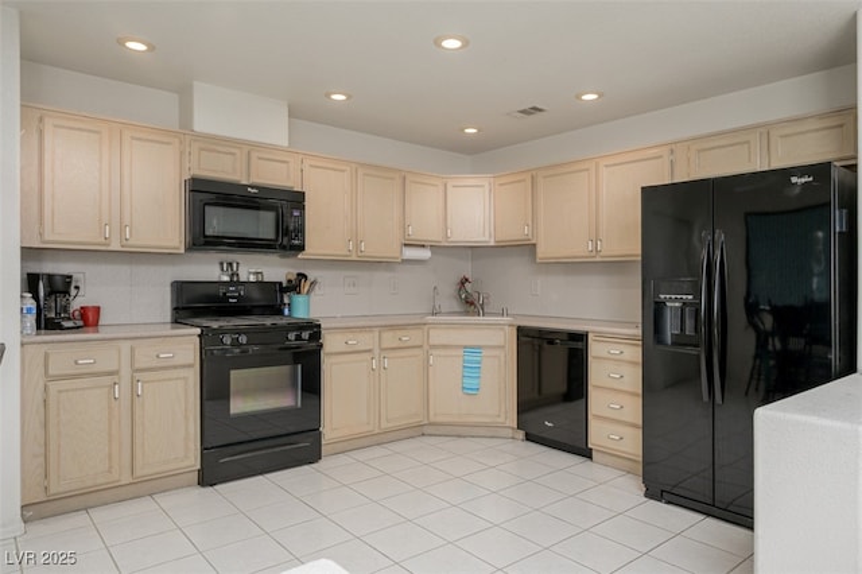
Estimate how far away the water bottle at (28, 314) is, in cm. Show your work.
Opposite edges: (28, 292), (28, 335)
Physical size ≈ 22.9 cm
Size in the image = 335 − 292 = 43 px
Focal length ≈ 570 px
Depth = focal length × physical size / size in the image = 570 × 22.9 / 43 = 303.6 cm
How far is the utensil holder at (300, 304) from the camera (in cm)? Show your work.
Opposite edges: (300, 293), (300, 318)
Physical size ≈ 18.9 cm
Size in the image = 318 − 293 = 25 px
Depth = focal length × physical size / size in the image = 570 × 18.9 / 25 = 430.9 cm
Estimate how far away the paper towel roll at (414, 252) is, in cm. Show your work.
Opposite edges: (401, 253), (432, 254)
Physical size ≈ 26.5 cm
Size in the image = √((432 − 401)² + (254 − 253)²) = 31 px
Depth = focal length × physical size / size in the image = 570 × 26.5 / 31 = 487.3 cm
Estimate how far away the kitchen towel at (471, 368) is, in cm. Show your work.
Opposite edges: (472, 347), (471, 395)
Physical size ≈ 38.3 cm
Size in the image = √((472 − 471)² + (395 − 347)²) = 48 px
Depth = focal length × physical size / size in the image = 570 × 38.3 / 48 = 454.8 cm
